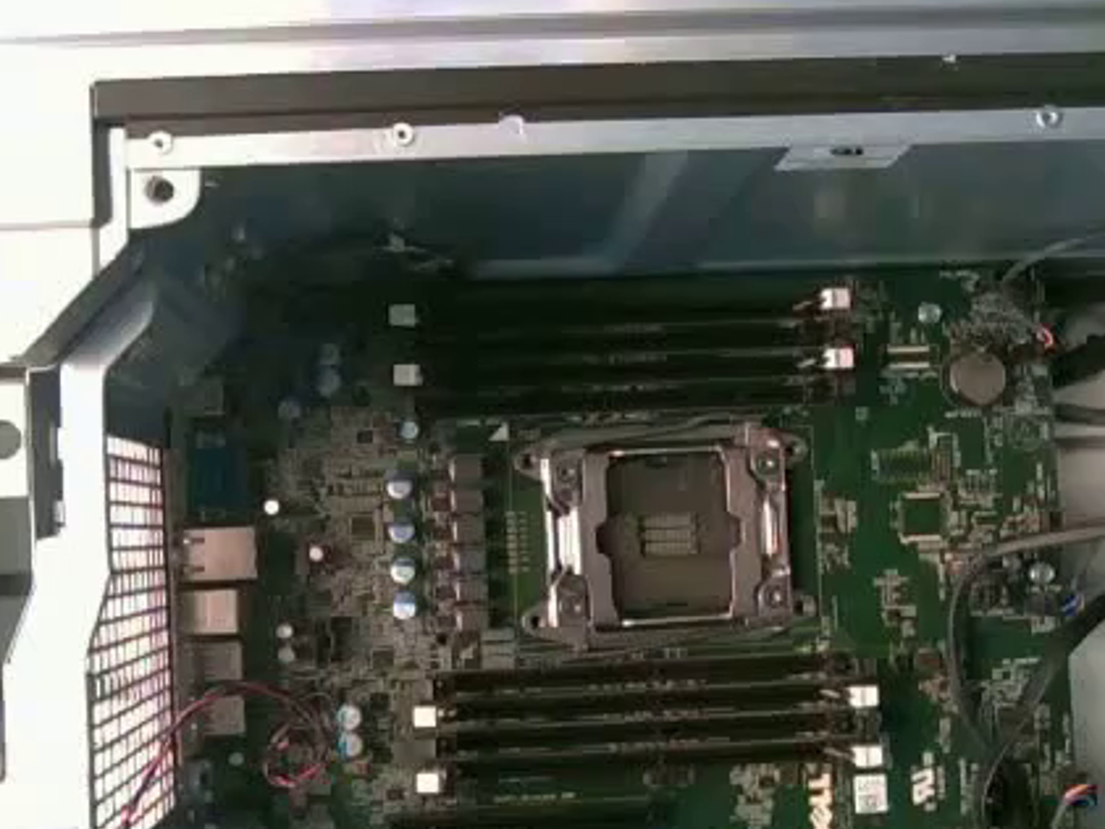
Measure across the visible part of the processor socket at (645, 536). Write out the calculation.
Physical size ~ 8.2 cm
Edge pixels: (551, 541), (787, 529)
Size in pixels = sqrt((787 - 551)**2 + (541 - 529)**2) = 236 px
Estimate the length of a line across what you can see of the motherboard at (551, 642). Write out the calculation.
Physical size ~ 26.1 cm
Edge pixels: (178, 627), (941, 659)
Size in pixels = sqrt((941 - 178)**2 + (659 - 627)**2) = 764 px
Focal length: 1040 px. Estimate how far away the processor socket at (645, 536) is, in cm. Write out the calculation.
Distance from the camera = focal length * physical size / size in pixels = 1040 * 8.2 / 236 = 36.1 cm
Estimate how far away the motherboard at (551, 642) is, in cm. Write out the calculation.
Distance from the camera = focal length * physical size / size in pixels = 1040 * 26.1 / 764 = 35.5 cm
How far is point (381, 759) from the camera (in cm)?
35.7
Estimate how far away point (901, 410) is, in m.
0.367
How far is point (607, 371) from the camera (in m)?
0.362
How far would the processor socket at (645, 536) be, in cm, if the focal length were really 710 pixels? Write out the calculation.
Distance from the camera = focal length * physical size / size in pixels = 710 * 8.2 / 236 = 24.7 cm
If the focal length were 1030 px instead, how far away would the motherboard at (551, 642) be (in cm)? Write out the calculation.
Distance from the camera = focal length * physical size / size in pixels = 1030 * 26.1 / 764 = 35.2 cm
